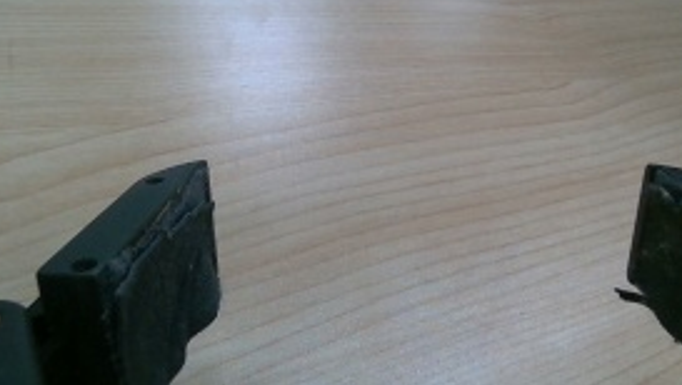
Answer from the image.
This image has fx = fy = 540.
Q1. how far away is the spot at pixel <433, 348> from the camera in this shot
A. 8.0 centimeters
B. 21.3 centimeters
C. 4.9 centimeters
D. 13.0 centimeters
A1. D.

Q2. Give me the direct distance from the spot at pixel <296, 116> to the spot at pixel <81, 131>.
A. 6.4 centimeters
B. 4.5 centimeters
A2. A.

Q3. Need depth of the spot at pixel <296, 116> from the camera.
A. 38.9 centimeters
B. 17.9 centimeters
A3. B.

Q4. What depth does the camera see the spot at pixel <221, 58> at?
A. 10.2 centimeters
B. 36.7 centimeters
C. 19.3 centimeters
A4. C.

